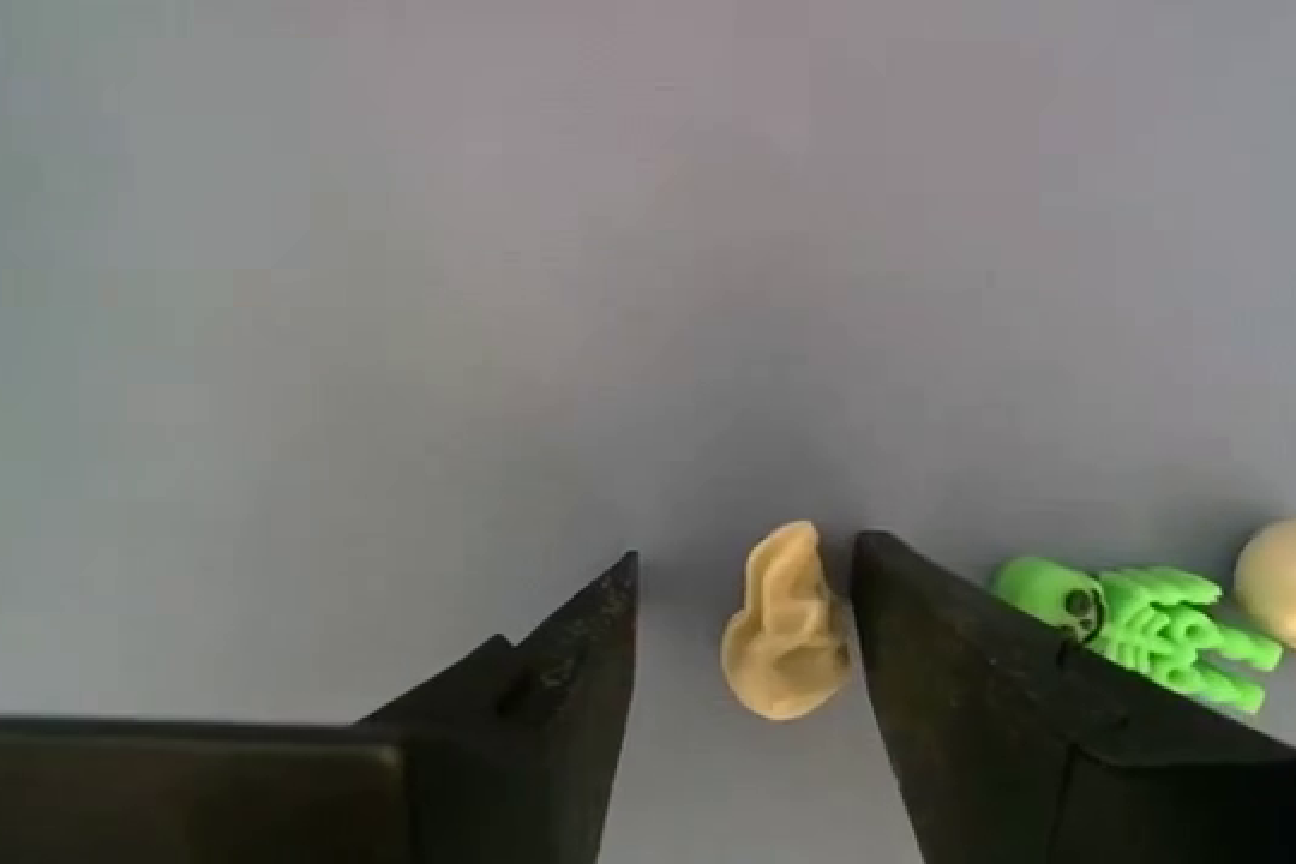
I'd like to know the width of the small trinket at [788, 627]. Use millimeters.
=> 15mm
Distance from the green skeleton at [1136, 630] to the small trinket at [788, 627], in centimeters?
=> 4.3cm
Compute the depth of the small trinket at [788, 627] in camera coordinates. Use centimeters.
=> 9.7cm
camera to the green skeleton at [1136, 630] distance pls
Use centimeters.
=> 9.6cm
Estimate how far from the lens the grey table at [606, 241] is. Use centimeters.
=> 10.2cm
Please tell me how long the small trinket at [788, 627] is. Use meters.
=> 0.023m
